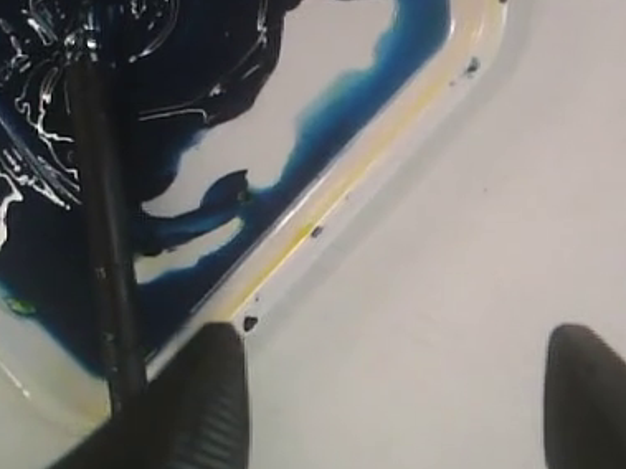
<question>Identify whichever of the tray at <385, 132> and the surface at <109, 463> lies farther from the camera. Use a full sentence.</question>
<answer>Of the tray at <385, 132> and the surface at <109, 463>, the camera is farther from the tray at <385, 132>.</answer>
<question>From the camera, how far is the brush at <104, 217>, in m? Use a full sentence.</question>
<answer>Relative to the camera, the brush at <104, 217> sits at a depth of 0.258m.</answer>
<question>What's the distance to the surface at <111, 235> from the camera position, in m? Use a full sentence.</question>
<answer>The depth of the surface at <111, 235> is 0.257m.</answer>
